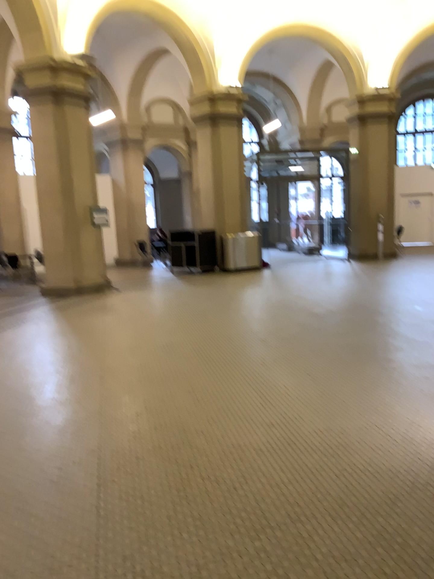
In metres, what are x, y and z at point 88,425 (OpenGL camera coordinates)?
(-0.97, -1.03, -3.60)

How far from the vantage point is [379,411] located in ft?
11.8

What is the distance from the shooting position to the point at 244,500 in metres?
2.57

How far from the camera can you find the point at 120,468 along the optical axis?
296 cm

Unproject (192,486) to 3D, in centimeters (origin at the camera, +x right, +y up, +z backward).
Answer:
(-15, -112, -272)

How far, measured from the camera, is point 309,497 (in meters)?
2.56

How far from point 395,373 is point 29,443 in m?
3.10

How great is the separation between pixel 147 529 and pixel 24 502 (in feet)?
2.52

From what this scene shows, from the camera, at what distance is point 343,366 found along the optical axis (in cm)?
460

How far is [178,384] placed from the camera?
172 inches

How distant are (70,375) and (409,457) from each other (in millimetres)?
3164

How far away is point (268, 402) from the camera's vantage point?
387 centimetres

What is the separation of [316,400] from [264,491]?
135 centimetres

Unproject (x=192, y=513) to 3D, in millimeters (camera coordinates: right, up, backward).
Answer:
(-132, -1159, -2477)

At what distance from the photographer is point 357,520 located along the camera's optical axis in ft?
7.75

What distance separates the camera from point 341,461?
291 cm

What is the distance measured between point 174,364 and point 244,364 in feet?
2.35
